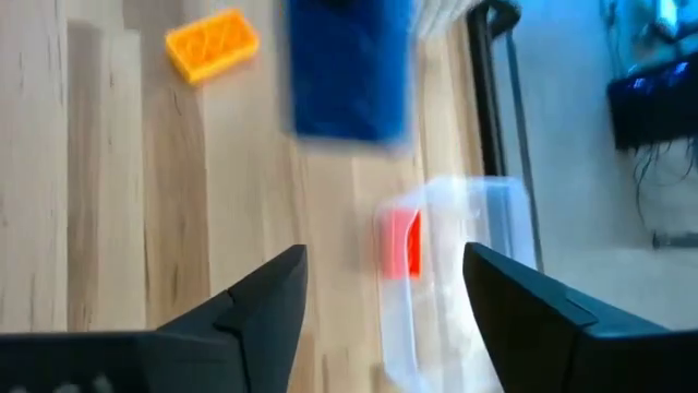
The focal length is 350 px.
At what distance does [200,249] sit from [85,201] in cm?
8.4

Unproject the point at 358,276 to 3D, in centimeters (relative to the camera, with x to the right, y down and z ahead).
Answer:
(0.3, 7.8, 34.4)

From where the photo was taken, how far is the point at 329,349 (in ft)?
1.047

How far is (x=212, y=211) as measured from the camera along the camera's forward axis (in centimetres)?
28.6

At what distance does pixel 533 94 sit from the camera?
78.52 inches

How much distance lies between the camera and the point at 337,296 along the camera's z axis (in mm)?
330

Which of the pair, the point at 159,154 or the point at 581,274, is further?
the point at 581,274

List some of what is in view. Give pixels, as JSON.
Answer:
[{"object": "block", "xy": [349, 70]}]

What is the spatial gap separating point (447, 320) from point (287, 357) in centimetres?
34.1

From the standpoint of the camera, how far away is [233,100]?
0.307 meters

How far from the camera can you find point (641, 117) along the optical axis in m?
2.195

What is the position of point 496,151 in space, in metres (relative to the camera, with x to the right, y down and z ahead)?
(0.181, -0.057, 0.449)

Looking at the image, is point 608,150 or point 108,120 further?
point 608,150

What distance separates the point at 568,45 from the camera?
2252 millimetres

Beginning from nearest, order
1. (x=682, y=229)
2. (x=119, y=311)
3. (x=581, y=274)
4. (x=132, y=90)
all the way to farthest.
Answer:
(x=119, y=311) → (x=132, y=90) → (x=581, y=274) → (x=682, y=229)

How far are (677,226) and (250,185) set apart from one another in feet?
8.942

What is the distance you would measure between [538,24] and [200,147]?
2433 mm

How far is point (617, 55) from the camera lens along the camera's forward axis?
2500 millimetres
